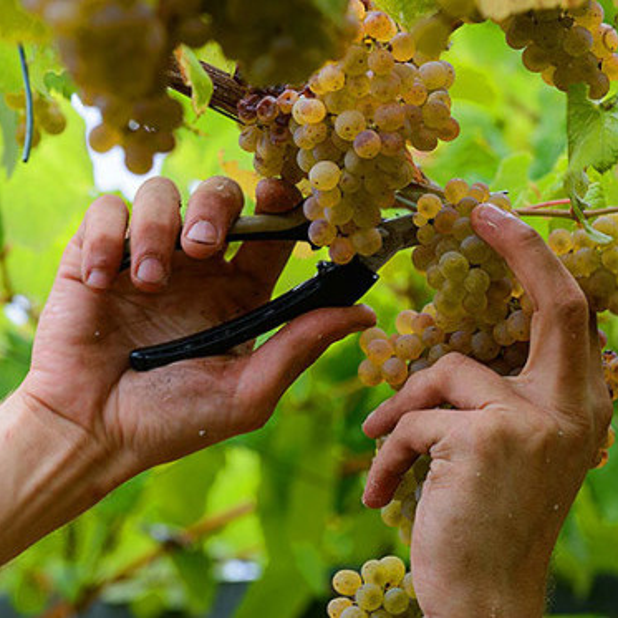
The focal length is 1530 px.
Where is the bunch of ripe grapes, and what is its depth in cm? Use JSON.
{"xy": [375, 592], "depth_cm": 62.1}
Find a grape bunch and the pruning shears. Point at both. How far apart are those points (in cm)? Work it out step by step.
Grape bunch: at (607, 265), depth ≈ 63.1 cm
Pruning shears: at (290, 302), depth ≈ 63.3 cm
Offset across the image ≈ 13.1 cm
Depth offset = 63.3 - 63.1 = 0.2 cm
Total distance = √(offset across the image² + depth offset²) = √(13.1² + 0.2²) = 13.1 cm
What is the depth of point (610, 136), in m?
0.601
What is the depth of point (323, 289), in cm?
62.8
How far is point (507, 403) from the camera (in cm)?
58.4
